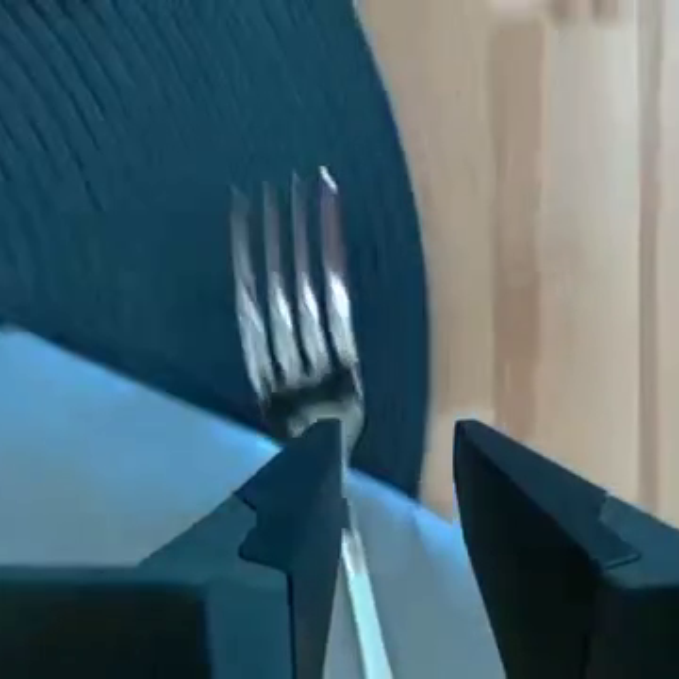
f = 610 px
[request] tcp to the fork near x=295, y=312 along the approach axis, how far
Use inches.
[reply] 1.9
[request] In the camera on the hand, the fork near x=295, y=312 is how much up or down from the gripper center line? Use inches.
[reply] up: 0.4
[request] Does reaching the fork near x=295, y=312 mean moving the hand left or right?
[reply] left
